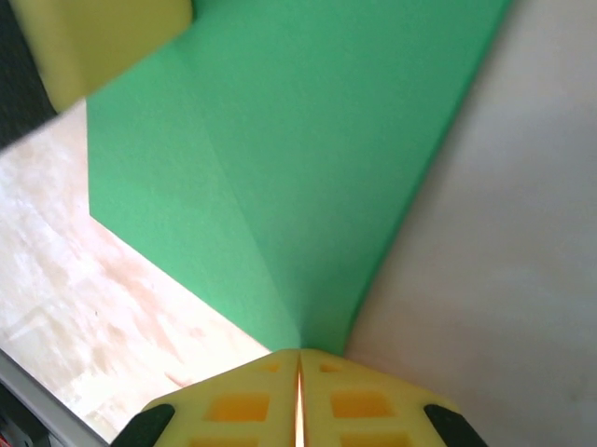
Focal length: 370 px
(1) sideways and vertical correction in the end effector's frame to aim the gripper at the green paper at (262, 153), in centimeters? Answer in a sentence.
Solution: It's 0.8 centimeters left and 5.3 centimeters up in the gripper's frame.
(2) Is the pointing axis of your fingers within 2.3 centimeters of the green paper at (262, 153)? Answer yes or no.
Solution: No.
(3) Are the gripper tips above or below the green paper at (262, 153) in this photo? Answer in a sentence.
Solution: In the photo, the gripper tips are below the green paper at (262, 153).
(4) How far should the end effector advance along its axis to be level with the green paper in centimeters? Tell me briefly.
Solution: Roughly 0.6 centimeters.
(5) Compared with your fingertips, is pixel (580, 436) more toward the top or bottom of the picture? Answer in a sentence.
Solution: Pixel (580, 436) is nearer the bottom of the picture than the fingertips.
